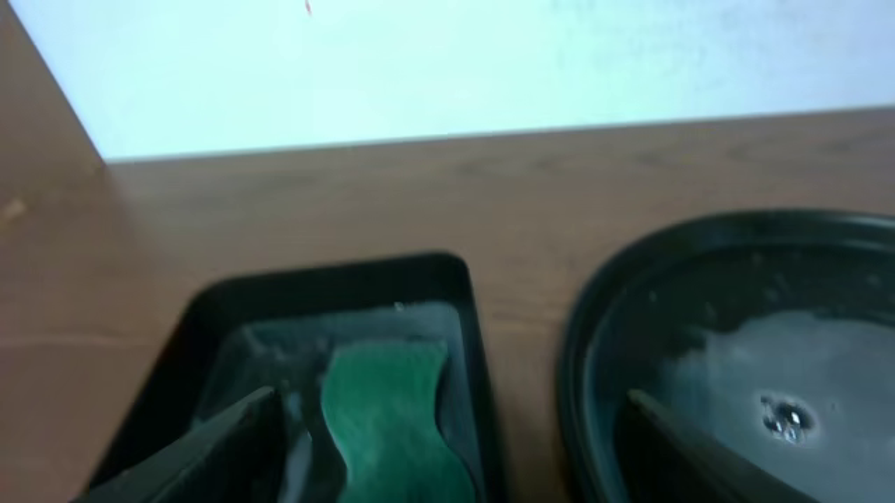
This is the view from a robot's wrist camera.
<question>What lateral offset separates the green sponge at (381,384) from the gripper's fingertips? (Unit: inches)</question>
<answer>left: 1.5 inches</answer>
<question>Still short of the green sponge at (381,384) after the jaws advance 8 inches straight ahead?</question>
<answer>nope</answer>
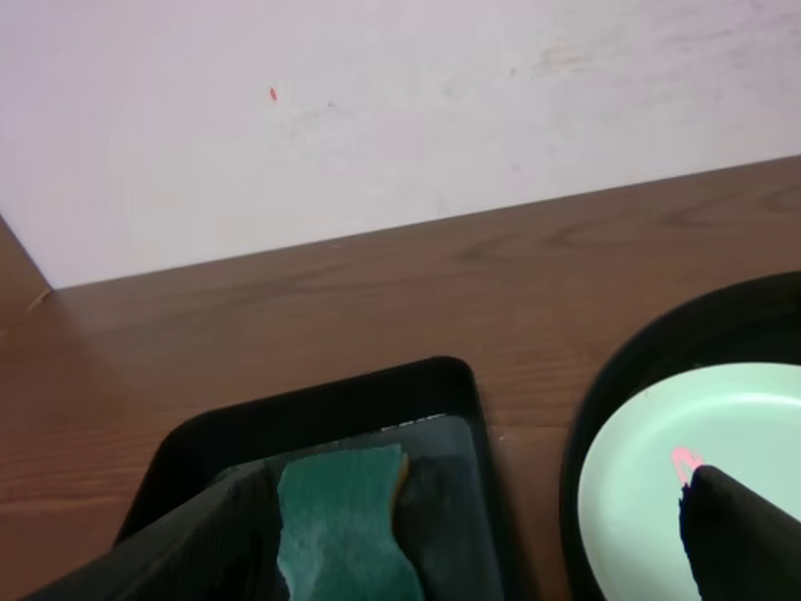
<question>What lateral offset separates the green sponge at (341,560) from the gripper's fingertips? (Unit: inches)</question>
<answer>left: 2.4 inches</answer>
<question>Still short of the green sponge at (341,560) after the jaws advance 5 inches straight ahead?</question>
<answer>nope</answer>
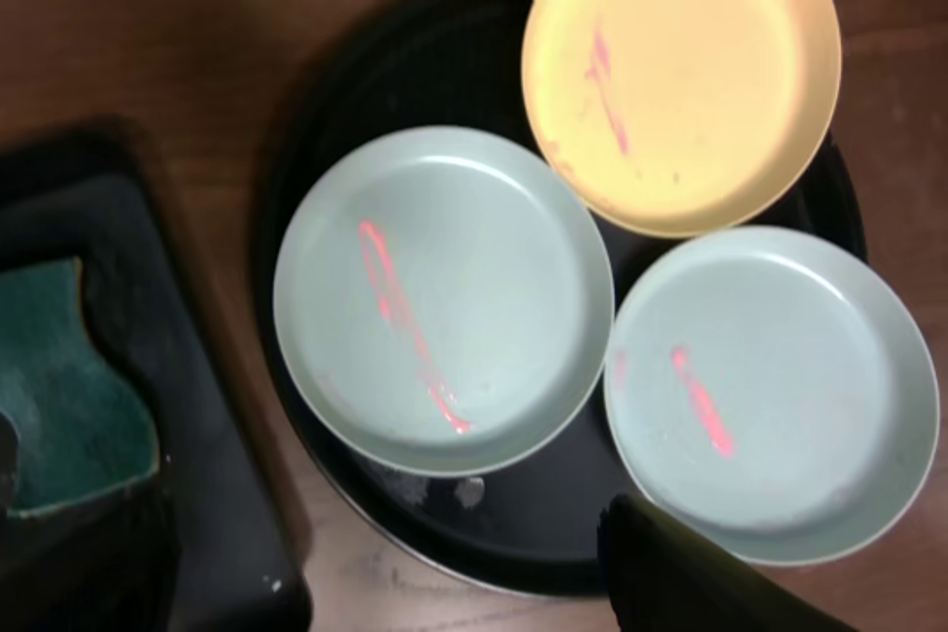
<question>What lateral offset separates the yellow plate at (680,88) from the gripper's fingertips? (Unit: inches)</question>
<answer>right: 6.8 inches</answer>
<question>Still short of the round tray at (501,527) after the jaws advance 11 inches straight ahead?</question>
<answer>nope</answer>
